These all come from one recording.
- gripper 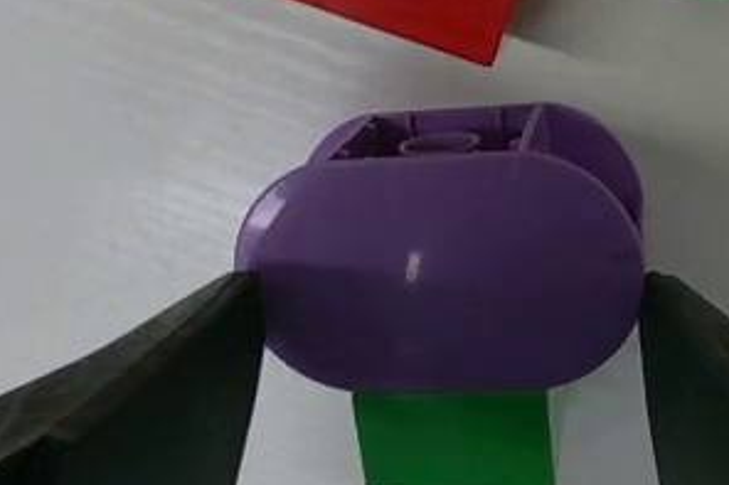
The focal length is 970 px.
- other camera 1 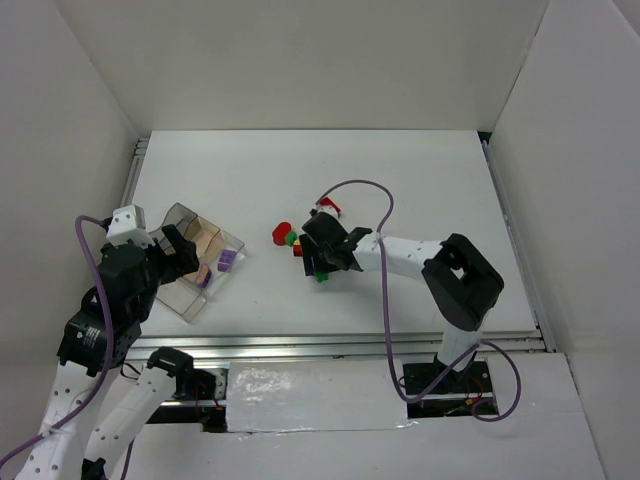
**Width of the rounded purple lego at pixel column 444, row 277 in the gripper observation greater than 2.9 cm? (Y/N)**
Y

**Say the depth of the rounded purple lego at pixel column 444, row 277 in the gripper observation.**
approx. 13.7 cm

